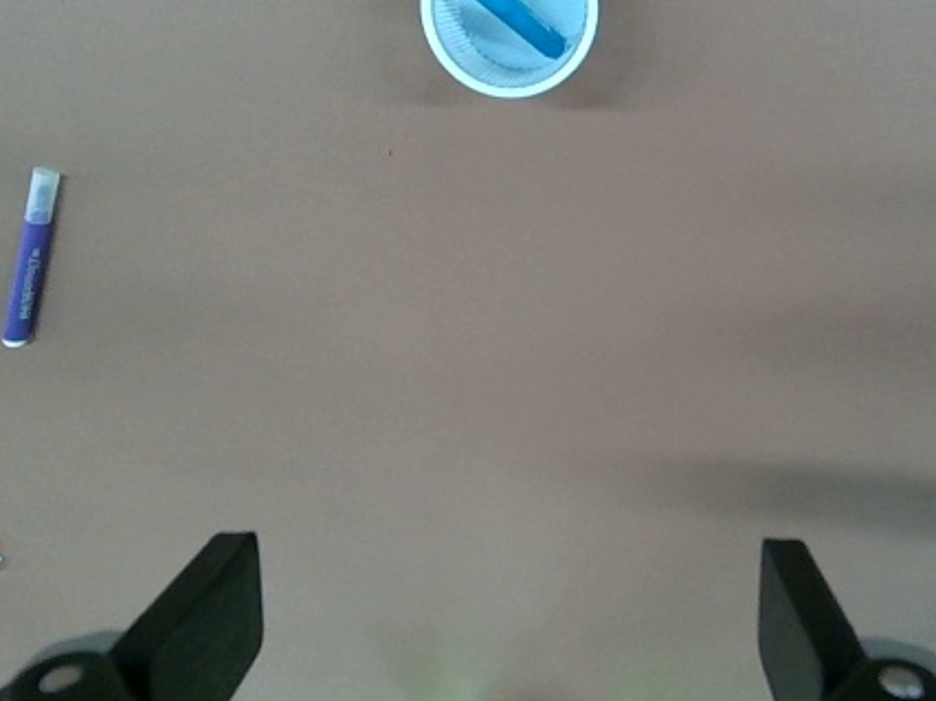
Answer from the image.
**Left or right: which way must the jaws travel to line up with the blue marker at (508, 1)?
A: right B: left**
B: left

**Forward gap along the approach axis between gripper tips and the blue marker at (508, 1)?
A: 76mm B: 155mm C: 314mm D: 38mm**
C: 314mm

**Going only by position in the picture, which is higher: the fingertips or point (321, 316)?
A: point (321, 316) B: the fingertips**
A: point (321, 316)

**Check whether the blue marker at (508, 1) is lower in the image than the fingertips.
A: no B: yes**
A: no

